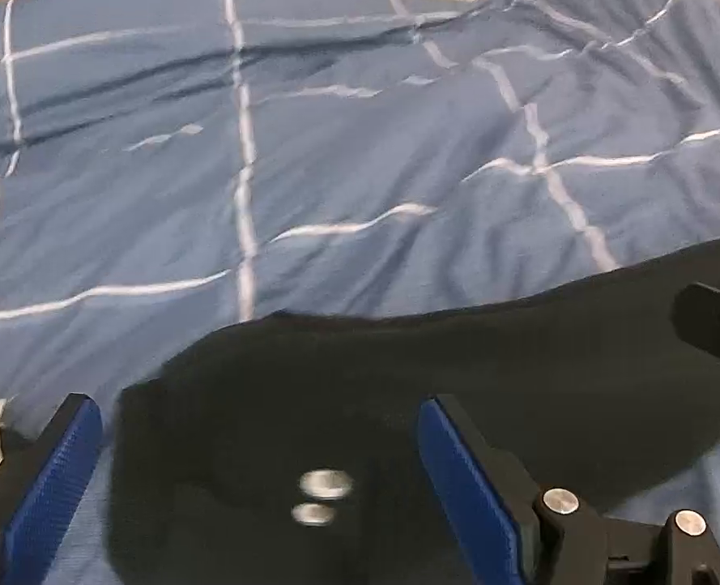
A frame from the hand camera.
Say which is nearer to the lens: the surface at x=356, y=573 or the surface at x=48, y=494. surface at x=48, y=494
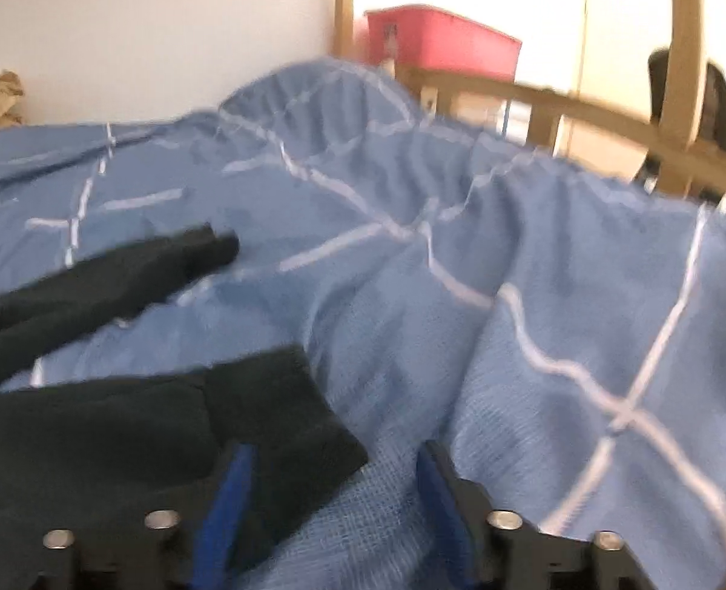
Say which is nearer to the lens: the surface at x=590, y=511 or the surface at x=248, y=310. surface at x=590, y=511
